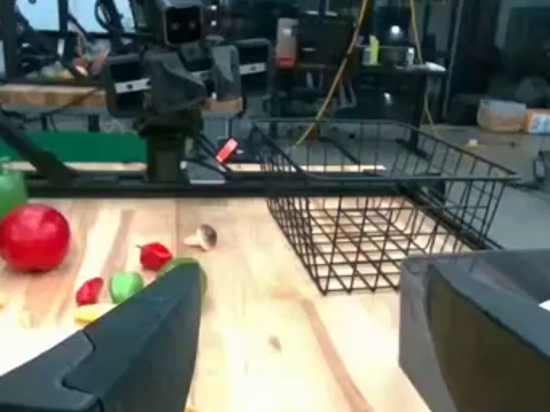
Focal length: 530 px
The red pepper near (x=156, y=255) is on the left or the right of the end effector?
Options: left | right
left
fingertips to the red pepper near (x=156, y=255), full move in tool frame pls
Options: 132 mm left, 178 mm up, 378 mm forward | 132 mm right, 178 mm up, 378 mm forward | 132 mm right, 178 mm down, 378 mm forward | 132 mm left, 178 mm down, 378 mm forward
132 mm left, 178 mm down, 378 mm forward
